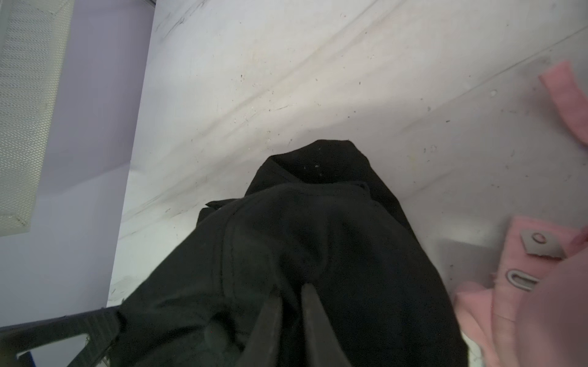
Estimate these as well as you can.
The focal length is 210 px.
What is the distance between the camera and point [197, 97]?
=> ~0.354 m
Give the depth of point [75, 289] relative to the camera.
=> ~0.427 m
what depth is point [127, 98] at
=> ~0.464 m
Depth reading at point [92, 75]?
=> ~0.416 m
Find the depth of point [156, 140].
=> ~0.404 m
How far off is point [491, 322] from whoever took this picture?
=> ~0.120 m
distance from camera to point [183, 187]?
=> ~0.342 m
